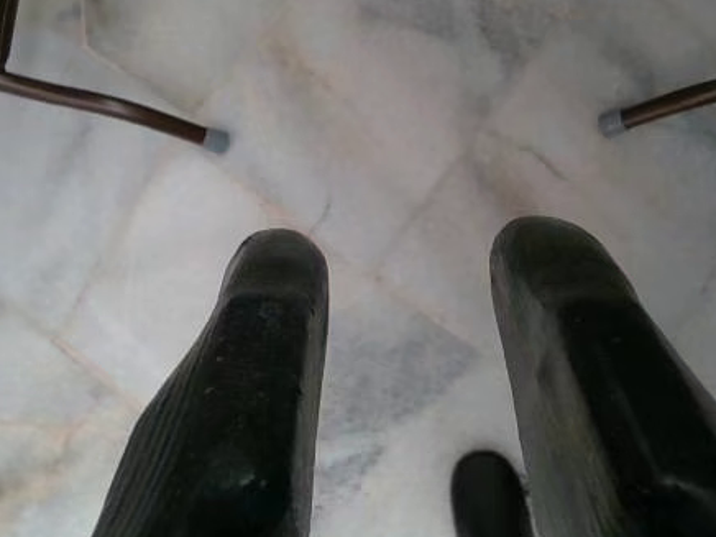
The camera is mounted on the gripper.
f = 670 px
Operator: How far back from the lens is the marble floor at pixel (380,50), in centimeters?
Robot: That's 75.0 centimeters.
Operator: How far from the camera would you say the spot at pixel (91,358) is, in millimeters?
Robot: 734 millimeters from the camera.
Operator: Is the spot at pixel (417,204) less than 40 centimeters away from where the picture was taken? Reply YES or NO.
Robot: NO
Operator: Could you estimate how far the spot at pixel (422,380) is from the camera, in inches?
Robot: That's 26.9 inches.
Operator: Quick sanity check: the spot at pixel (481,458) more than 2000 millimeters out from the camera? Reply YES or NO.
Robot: NO
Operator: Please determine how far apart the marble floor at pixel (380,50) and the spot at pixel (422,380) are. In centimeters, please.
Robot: Roughly 37.4 centimeters in a straight line.
